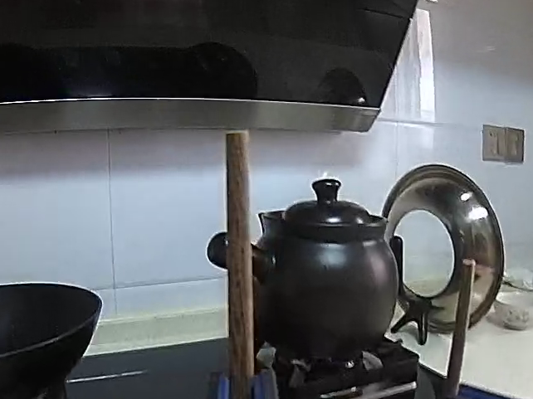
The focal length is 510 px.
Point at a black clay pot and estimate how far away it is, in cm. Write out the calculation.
Position in the image: (325, 265)
Edges: (326, 179), (326, 358)
Size in pixels = 358 - 179 = 179 px
Physical size: about 23.6 cm
Depth = focal length * physical size / size in pixels = 510 * 23.6 / 179 = 67.2 cm
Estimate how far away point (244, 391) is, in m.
0.120
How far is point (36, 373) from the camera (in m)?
0.476
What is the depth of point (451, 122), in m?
1.113
